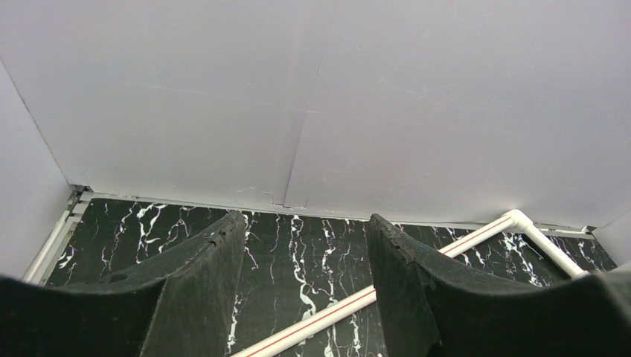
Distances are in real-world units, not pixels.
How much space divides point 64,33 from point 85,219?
30.0 centimetres

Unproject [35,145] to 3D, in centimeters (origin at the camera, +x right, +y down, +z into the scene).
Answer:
(-42.6, -5.7, 49.3)

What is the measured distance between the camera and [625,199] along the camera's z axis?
0.704 meters

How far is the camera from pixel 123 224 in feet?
1.806

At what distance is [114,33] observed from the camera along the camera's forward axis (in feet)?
1.286

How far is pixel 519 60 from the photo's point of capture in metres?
0.448

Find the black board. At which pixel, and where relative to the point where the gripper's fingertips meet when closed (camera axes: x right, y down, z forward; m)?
(305, 260), offset (-0.005, 0.122, 0.422)

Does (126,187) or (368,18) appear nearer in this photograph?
(368,18)

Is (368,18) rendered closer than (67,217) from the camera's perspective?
Yes

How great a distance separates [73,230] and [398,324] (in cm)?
60.3

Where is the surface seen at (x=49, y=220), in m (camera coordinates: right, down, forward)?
(-0.446, 0.066, 0.545)

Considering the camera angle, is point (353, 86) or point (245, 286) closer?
point (353, 86)

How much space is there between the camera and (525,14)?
40.1 centimetres

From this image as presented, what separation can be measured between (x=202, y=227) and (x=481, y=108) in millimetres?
510

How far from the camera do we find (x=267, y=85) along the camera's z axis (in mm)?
452

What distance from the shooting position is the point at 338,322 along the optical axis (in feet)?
1.655

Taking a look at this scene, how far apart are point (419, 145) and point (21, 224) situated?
64.3 centimetres

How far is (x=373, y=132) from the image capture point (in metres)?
0.522
